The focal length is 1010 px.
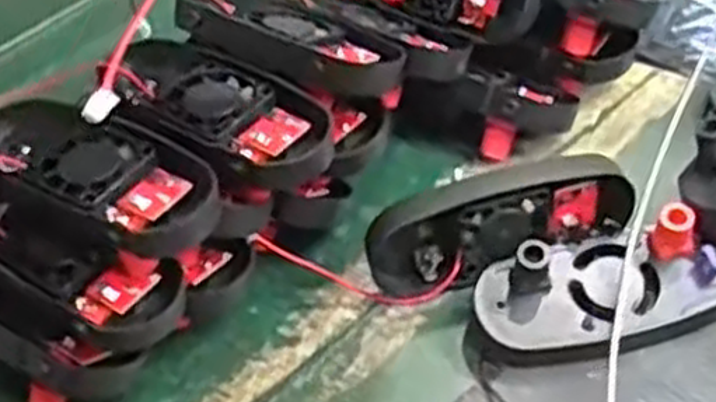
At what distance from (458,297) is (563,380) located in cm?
5.9

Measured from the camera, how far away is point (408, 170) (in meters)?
0.497

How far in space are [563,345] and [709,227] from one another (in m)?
0.079

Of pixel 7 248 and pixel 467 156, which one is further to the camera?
pixel 467 156

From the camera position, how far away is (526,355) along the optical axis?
41.6 cm

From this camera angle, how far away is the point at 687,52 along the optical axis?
1.702ft

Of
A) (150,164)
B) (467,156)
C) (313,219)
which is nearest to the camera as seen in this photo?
(150,164)

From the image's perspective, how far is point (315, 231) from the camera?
0.476m

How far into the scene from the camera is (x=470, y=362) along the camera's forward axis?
42.2 cm

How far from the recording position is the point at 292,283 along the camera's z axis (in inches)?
17.99

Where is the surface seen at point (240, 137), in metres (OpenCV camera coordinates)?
(-0.048, -0.025, 0.410)

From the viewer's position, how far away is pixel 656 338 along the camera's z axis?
40.9cm

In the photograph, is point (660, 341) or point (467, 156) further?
point (467, 156)

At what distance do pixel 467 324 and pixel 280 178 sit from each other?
4.05 inches

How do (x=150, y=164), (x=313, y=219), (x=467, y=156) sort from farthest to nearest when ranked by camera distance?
1. (x=467, y=156)
2. (x=313, y=219)
3. (x=150, y=164)

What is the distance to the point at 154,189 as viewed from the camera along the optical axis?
393 millimetres

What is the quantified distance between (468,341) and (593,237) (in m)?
0.069

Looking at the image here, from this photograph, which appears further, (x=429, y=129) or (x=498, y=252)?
(x=429, y=129)

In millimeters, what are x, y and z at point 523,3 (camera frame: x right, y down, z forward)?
(76, -91, 464)

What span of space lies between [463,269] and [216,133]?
12.1 cm

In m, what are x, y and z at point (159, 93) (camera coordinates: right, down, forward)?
(-0.085, -0.046, 0.435)

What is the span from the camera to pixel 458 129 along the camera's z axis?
0.505 m
